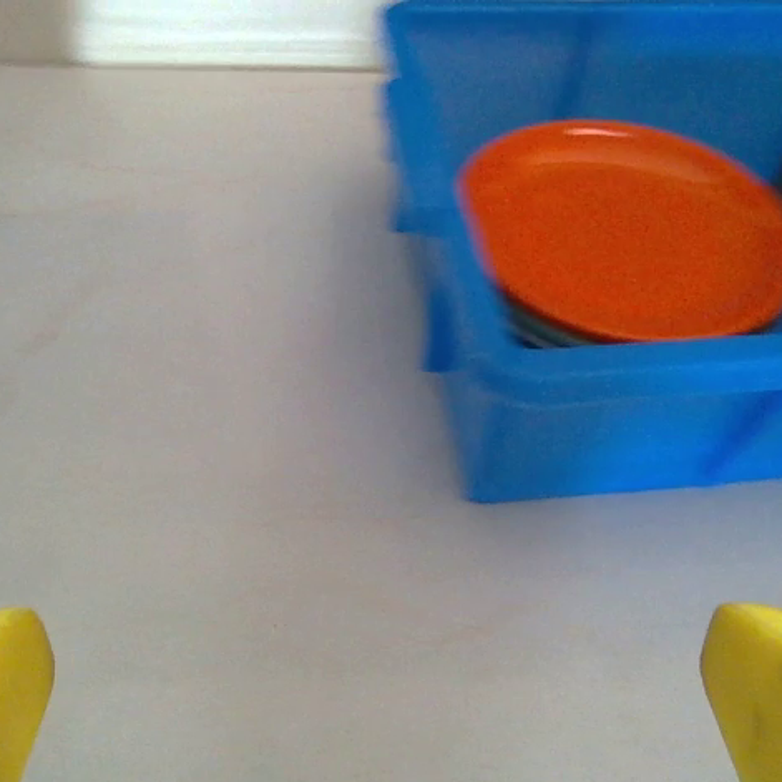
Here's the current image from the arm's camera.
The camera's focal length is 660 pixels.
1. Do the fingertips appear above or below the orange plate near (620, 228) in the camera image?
Below
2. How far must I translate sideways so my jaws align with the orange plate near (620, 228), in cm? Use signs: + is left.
-11.6
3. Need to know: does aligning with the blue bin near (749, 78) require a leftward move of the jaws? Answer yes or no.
No
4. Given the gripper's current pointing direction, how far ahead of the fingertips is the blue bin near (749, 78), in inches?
13.1
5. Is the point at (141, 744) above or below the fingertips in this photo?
Below
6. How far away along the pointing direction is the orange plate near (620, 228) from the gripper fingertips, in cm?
24.0
